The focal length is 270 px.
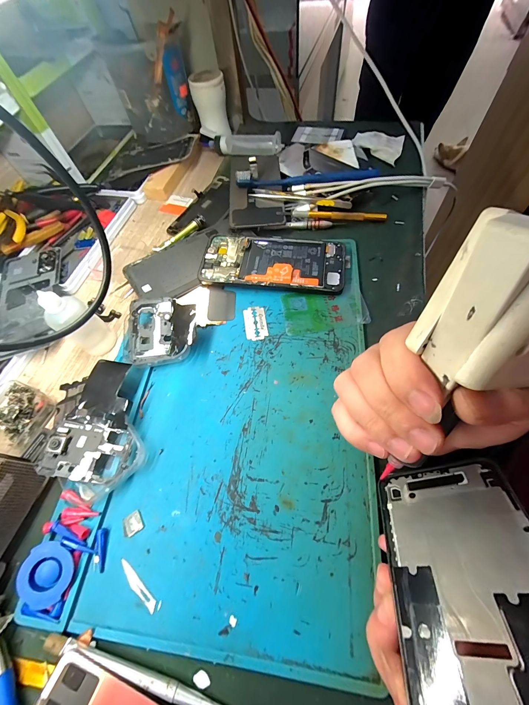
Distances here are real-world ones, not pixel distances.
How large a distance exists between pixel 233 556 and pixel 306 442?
97 millimetres

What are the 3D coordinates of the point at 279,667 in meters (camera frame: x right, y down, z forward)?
(0.009, 0.192, 0.166)

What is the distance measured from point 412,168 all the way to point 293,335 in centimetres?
33.6

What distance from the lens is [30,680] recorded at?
175 mm

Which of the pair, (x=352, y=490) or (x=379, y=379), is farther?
(x=352, y=490)

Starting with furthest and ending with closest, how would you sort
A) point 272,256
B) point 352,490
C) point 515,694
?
point 272,256 → point 352,490 → point 515,694

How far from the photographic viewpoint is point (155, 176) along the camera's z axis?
41.8 centimetres

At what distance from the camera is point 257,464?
0.224 metres

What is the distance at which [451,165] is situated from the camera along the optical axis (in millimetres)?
1624

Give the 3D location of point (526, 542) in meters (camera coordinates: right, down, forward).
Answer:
(0.131, 0.095, 0.137)

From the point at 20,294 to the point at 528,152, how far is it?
3.462ft

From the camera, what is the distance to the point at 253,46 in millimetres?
380

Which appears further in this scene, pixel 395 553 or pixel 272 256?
pixel 272 256

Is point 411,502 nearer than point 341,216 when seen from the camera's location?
Yes

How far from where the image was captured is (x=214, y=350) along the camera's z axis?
10.98 inches

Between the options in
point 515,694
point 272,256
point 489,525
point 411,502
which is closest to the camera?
point 515,694

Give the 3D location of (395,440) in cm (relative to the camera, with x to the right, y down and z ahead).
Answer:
(6.7, 4.5, 13.9)

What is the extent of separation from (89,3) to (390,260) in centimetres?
56.5

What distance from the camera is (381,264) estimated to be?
1.031 ft

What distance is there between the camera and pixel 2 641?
0.180 meters

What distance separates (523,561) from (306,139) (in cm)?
55.3

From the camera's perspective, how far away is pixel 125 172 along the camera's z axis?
443 mm

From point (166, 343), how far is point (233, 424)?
105 millimetres
